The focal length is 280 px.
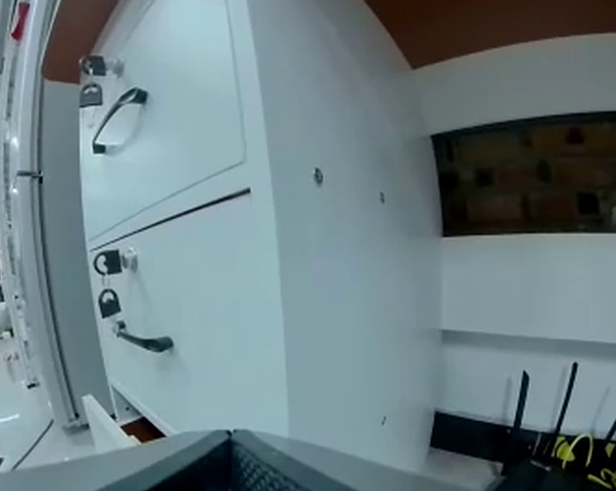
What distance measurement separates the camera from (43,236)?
0.462 m

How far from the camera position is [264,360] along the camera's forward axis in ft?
0.392

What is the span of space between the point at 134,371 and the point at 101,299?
0.318 ft

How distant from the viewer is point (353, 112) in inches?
7.74

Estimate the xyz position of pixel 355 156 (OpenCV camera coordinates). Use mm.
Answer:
(32, -58, 188)

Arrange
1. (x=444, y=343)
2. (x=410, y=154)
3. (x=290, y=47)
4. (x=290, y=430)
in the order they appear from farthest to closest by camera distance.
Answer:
1. (x=444, y=343)
2. (x=410, y=154)
3. (x=290, y=47)
4. (x=290, y=430)

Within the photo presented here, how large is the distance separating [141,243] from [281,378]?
151 millimetres

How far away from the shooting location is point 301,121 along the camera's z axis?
5.43 inches

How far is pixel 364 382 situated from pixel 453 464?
0.477 m

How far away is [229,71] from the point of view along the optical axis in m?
0.126

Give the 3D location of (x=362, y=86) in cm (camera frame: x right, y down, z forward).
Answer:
(4.8, -12.8, 22.2)

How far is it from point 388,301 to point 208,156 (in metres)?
0.166

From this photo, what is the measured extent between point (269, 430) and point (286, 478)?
0.060 meters

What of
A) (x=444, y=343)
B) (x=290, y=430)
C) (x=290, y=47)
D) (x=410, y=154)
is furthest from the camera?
(x=444, y=343)

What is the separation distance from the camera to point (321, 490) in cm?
5.9

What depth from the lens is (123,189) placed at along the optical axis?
20.4 cm

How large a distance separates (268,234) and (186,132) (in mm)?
85

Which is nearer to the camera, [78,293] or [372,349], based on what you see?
[372,349]

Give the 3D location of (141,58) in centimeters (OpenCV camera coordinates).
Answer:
(-11.8, -15.4, 17.8)

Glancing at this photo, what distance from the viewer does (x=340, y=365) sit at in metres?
0.151

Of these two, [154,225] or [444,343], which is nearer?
[154,225]

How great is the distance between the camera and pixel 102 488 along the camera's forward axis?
0.041m

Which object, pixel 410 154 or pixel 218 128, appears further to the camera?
pixel 410 154
